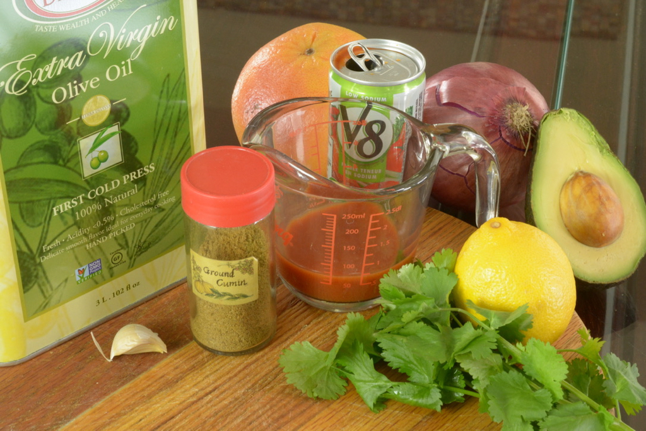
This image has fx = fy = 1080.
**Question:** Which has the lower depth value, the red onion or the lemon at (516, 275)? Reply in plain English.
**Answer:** The lemon, it seems.

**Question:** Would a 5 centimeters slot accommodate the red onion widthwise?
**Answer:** no

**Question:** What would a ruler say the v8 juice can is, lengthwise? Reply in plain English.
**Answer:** I'd say 8.3 centimeters.

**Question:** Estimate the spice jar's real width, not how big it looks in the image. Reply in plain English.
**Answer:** It's about 4.3 centimeters across.

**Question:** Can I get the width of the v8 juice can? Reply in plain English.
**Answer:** Looks like 5.2 centimeters.

